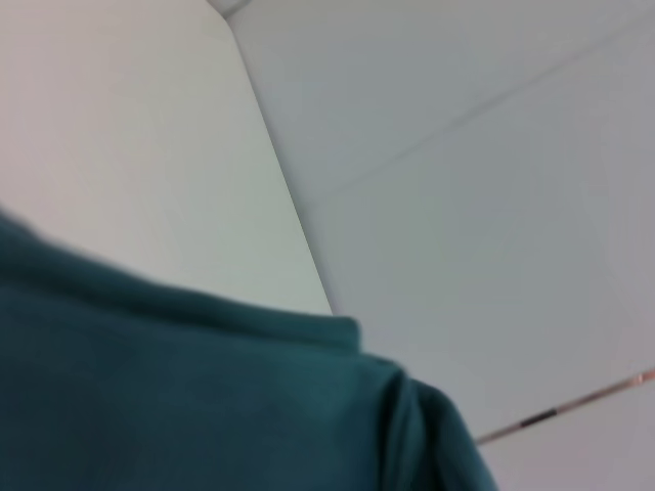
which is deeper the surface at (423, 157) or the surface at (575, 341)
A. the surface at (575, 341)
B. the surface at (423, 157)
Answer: B.
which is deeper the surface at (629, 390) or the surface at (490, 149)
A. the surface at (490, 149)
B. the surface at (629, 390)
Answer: A.
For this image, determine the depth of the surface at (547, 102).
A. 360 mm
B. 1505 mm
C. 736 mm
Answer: C.
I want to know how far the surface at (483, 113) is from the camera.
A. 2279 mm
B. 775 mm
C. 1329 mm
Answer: B.
